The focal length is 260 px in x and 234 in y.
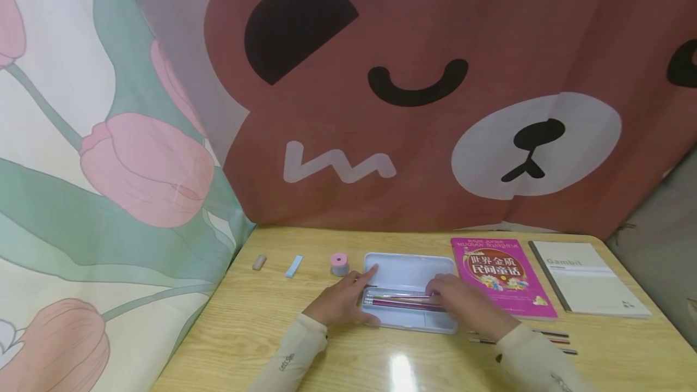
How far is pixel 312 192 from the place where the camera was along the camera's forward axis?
71.1cm

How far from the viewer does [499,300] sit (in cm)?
56.3

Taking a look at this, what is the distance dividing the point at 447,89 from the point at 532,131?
204mm

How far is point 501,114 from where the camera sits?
0.521m

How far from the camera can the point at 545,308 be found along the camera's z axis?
54.0 centimetres

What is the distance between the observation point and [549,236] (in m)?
0.708

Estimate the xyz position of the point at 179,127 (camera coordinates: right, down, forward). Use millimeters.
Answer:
(-350, -160, 541)

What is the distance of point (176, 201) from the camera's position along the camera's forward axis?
22.15 inches

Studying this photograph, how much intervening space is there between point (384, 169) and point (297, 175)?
0.226 metres

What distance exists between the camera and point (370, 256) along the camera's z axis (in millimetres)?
618

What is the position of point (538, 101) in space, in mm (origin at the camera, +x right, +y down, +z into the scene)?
(370, -202, 493)

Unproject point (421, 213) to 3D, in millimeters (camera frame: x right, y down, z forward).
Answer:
(212, 54, 725)

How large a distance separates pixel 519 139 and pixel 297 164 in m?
0.500

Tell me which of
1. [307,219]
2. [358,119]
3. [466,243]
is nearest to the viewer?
[358,119]

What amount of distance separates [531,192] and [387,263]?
40.6 centimetres

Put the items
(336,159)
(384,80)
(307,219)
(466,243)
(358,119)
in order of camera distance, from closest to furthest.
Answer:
(384,80), (358,119), (336,159), (466,243), (307,219)

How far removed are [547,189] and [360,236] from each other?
49.5cm

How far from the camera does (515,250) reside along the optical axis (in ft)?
2.177

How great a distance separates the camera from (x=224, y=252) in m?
0.700

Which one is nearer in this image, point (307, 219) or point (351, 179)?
point (351, 179)

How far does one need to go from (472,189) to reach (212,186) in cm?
66.2

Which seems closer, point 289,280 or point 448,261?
point 448,261

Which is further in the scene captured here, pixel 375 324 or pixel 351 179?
pixel 351 179
